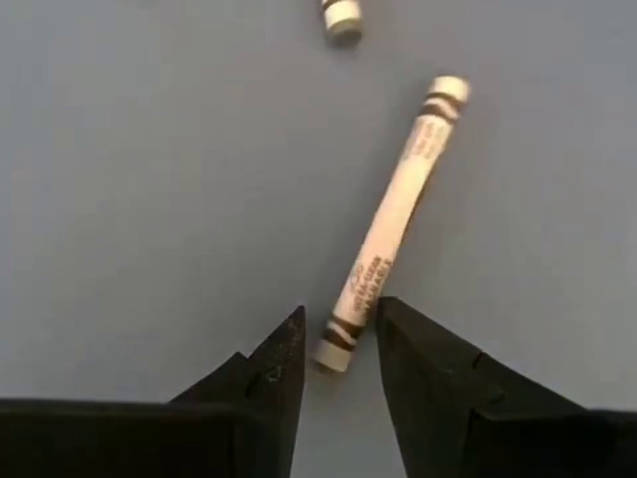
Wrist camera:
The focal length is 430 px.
In camera coordinates, the white crayon at <390, 227> has a depth of 107 mm.
The estimated depth of the point at <28, 25> from the camera is 100 mm.
When the point at <414, 320> and the point at <560, 303> are compared by camera distance, the farther is the point at <560, 303>.
The point at <120, 56> has a depth from the camera of 104 mm.
The point at <458, 367> has a depth from the camera of 70 mm.
A string stretched from the white crayon at <390, 227> to the point at <560, 303> would measure 56 mm.
Relative to the camera, the point at <195, 47> sits at a depth of 107 mm.
The distance from the camera to the point at <23, 388> is 100 mm.
